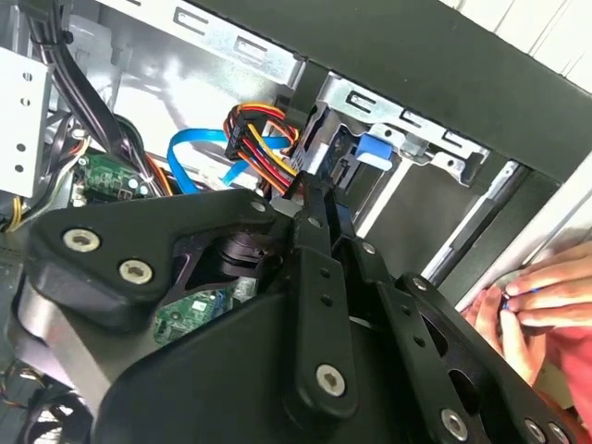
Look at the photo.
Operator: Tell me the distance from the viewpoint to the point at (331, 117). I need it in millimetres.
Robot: The camera is 188 mm from the point at (331, 117).
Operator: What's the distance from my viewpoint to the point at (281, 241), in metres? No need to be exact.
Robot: It's 0.11 m away.
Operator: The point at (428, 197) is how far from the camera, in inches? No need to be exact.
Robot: Maybe 10 in.
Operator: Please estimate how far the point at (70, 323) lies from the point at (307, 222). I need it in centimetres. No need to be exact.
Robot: About 7 cm.
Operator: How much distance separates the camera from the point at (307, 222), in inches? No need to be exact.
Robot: The camera is 5 in from the point at (307, 222).
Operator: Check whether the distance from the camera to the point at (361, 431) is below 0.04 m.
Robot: No
